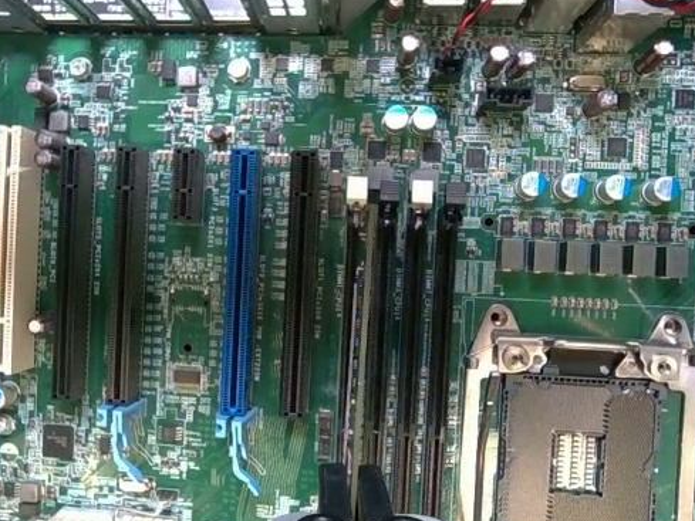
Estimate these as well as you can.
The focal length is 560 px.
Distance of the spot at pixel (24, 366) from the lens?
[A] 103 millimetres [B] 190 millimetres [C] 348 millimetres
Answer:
B
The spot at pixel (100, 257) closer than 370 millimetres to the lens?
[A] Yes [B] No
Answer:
A
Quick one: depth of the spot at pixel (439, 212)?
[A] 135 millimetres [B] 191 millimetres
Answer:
B
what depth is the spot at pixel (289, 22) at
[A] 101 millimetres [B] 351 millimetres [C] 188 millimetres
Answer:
C
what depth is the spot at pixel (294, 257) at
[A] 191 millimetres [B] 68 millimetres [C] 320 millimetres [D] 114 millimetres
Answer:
A
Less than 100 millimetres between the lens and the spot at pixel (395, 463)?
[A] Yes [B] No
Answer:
B
